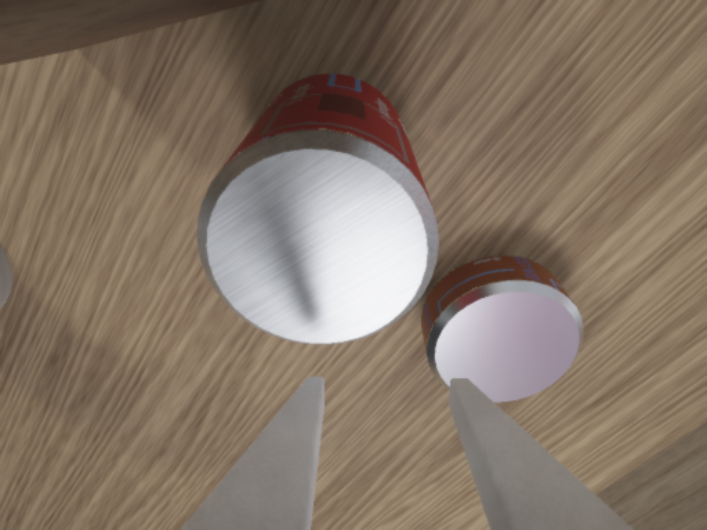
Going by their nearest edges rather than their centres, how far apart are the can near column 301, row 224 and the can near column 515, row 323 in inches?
2
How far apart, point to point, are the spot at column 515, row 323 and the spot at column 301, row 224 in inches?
6
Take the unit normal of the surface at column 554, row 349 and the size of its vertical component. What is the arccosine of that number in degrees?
0
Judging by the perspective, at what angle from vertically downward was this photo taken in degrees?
30
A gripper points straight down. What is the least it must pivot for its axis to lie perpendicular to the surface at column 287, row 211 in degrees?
0
